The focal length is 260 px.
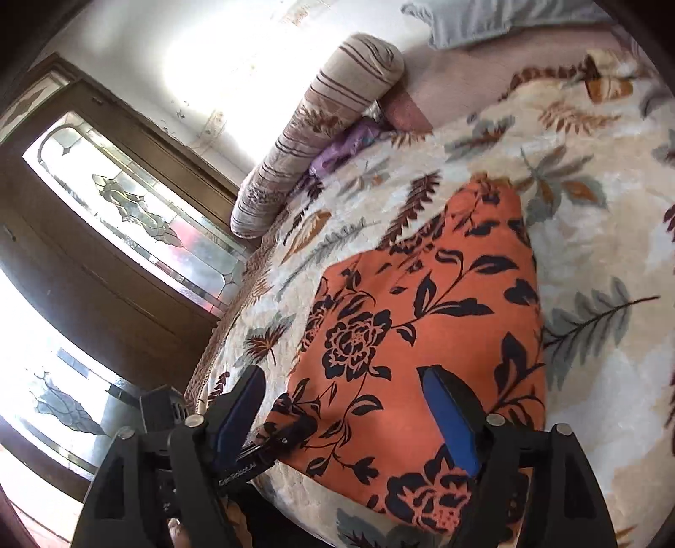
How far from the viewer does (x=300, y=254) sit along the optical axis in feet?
1.797

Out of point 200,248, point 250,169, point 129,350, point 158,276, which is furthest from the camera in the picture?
point 250,169

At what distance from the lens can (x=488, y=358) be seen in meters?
0.132

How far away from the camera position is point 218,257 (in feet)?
3.491

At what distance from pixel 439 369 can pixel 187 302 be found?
1047 mm

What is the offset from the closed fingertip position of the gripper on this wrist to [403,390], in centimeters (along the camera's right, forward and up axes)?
(4.0, 3.1, -2.5)

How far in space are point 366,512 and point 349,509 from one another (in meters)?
0.019

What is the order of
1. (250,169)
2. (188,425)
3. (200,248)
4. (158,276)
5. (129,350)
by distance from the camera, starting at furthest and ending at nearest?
1. (250,169)
2. (200,248)
3. (158,276)
4. (129,350)
5. (188,425)

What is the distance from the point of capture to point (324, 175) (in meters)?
0.637

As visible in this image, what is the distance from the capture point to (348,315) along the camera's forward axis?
0.247m

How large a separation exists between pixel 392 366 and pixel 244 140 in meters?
1.222

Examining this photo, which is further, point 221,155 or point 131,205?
point 221,155

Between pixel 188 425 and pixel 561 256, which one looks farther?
pixel 561 256

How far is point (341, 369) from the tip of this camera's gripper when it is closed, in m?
0.089

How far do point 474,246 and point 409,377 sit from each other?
11.3 centimetres

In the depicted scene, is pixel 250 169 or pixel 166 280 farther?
pixel 250 169

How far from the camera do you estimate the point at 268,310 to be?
0.496m

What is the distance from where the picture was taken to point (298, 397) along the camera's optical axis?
0.227 metres

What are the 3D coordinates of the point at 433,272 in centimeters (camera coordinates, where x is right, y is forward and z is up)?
(7.4, 20.2, 2.0)

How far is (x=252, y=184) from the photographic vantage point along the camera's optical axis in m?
0.648

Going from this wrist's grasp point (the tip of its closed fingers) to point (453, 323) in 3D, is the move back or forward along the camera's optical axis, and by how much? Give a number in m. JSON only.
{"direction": "forward", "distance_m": 0.033}

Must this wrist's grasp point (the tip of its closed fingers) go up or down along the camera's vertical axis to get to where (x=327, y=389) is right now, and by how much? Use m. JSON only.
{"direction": "down", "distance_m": 0.044}

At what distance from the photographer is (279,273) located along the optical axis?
57.0cm

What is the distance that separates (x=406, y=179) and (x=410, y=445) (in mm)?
419

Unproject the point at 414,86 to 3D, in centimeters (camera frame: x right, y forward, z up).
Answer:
(16.5, 43.3, 48.4)

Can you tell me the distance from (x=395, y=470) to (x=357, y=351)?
4.08 inches

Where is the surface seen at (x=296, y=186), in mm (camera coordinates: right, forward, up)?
(-133, 703, 322)
